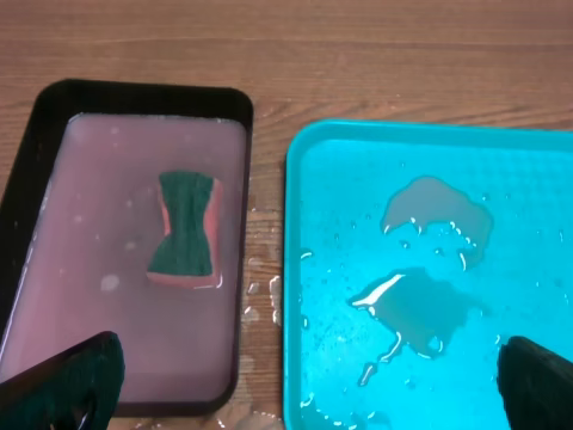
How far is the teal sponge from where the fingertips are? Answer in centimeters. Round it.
23
